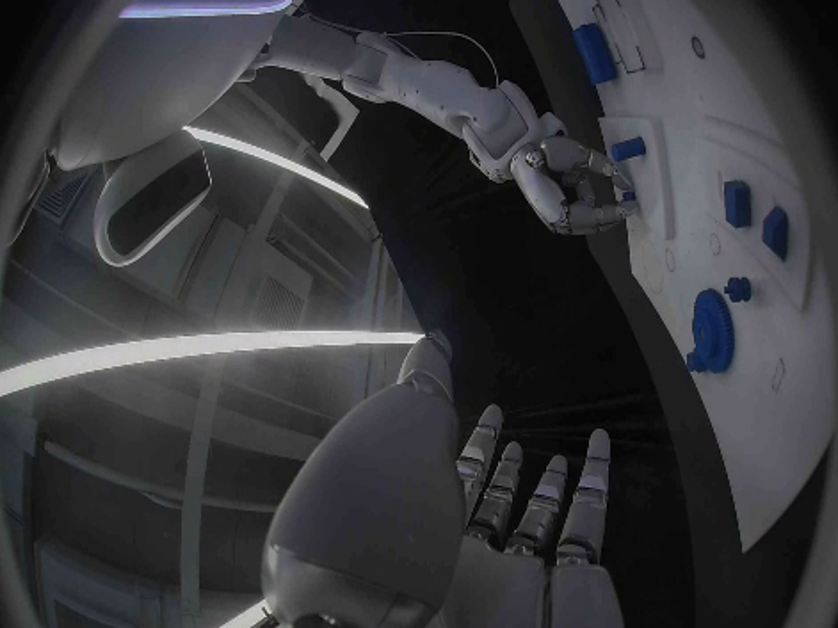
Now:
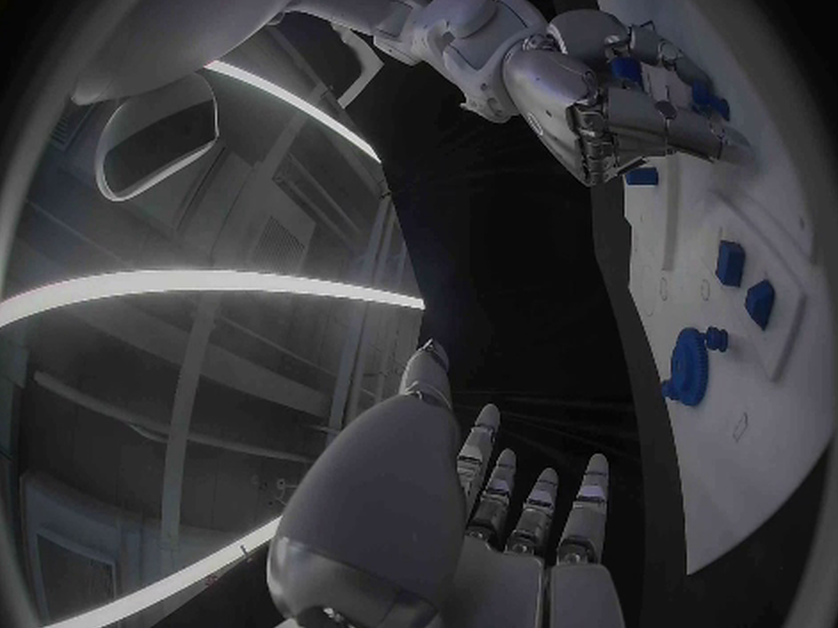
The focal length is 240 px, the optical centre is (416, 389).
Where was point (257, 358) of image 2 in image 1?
[266, 416]
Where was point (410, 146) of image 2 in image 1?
[394, 186]
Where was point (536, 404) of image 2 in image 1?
[551, 416]
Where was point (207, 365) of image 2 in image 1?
[217, 428]
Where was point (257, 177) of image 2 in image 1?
[251, 239]
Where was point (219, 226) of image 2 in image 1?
[219, 291]
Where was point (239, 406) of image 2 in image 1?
[252, 466]
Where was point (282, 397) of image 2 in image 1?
[294, 452]
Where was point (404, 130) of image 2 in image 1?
[387, 171]
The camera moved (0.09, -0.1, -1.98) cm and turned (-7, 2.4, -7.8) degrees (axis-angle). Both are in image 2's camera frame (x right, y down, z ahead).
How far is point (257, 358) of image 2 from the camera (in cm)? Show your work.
Match in image 1: (266, 416)
Lens distortion: too large to triangulate
Estimated depth: about 198.2 cm
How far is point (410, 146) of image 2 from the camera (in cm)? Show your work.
Match in image 1: (394, 186)
Lens distortion: too large to triangulate
Estimated depth: about 124.2 cm
